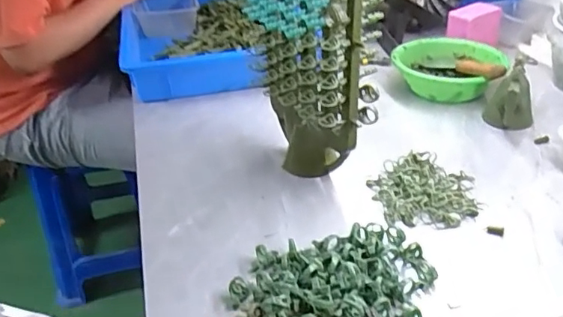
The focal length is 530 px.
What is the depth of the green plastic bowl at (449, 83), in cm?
96.3
